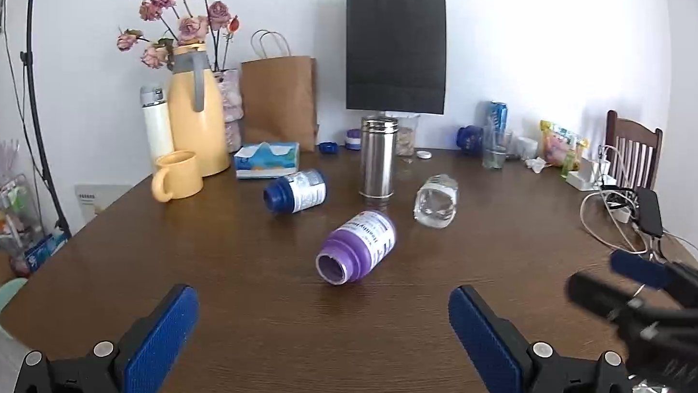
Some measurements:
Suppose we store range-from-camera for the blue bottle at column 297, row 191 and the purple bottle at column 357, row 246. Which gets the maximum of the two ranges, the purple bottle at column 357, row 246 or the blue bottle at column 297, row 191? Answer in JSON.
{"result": "the blue bottle"}
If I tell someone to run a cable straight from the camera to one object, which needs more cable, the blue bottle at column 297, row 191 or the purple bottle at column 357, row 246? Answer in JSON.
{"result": "the blue bottle"}
